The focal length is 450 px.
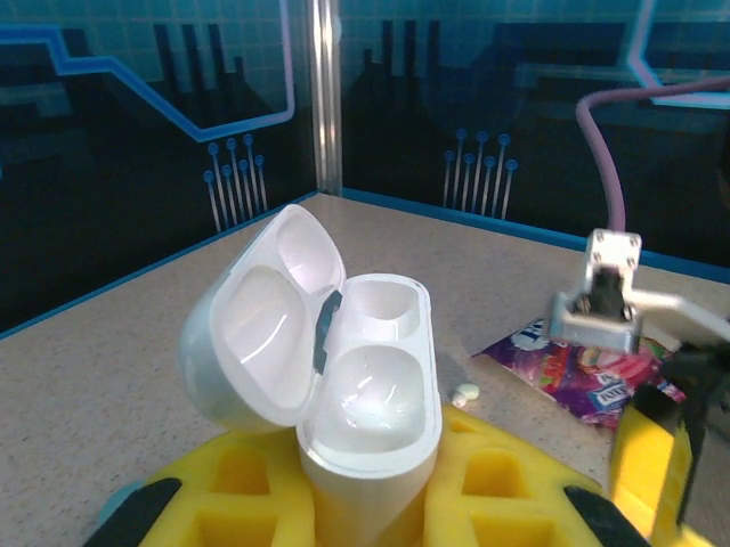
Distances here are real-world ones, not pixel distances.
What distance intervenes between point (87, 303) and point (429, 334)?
1.867ft

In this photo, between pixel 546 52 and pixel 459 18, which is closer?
pixel 546 52

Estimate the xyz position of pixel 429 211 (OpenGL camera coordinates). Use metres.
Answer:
(0.120, 0.115, -0.830)

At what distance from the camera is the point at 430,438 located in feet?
0.20

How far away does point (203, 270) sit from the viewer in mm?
602

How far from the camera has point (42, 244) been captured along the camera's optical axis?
0.52m

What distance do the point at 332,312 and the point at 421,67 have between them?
74.9 centimetres

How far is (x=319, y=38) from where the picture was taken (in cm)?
78.8

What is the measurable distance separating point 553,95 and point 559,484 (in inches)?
27.69

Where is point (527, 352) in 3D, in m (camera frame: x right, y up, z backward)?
(0.147, -0.072, -0.399)

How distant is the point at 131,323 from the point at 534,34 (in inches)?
25.91

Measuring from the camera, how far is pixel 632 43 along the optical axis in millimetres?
575

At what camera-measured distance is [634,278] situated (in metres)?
0.57

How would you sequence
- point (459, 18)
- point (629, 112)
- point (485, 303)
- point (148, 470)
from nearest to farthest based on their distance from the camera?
point (148, 470)
point (485, 303)
point (629, 112)
point (459, 18)

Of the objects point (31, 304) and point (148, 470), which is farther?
point (31, 304)

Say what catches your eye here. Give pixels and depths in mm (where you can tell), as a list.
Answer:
- case [367, 393]: 69 mm
- small bud [461, 399]

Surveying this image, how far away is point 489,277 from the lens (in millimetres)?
581

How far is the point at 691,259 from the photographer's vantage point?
63.8cm
